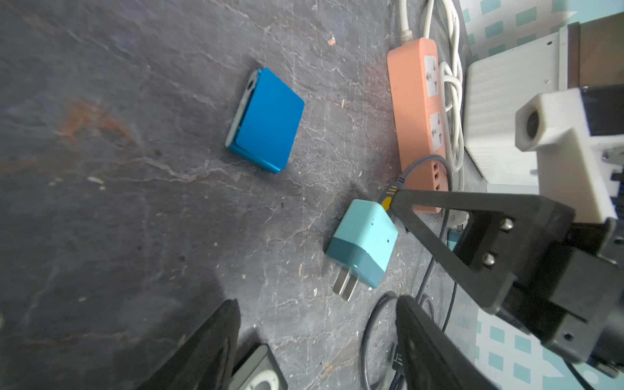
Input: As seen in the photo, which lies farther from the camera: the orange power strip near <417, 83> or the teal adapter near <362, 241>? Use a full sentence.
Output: For the orange power strip near <417, 83> versus the teal adapter near <362, 241>, the deeper object is the orange power strip.
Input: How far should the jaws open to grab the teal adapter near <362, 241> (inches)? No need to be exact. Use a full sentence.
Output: The teal adapter near <362, 241> is approximately 2 in in width.
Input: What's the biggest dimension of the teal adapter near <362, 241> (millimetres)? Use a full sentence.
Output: Based on the photo, the length of the teal adapter near <362, 241> is estimated at 66 mm.
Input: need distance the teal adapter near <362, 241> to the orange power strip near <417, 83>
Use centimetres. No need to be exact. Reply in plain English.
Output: Straight-line distance, the teal adapter near <362, 241> to the orange power strip near <417, 83>: 15 cm.
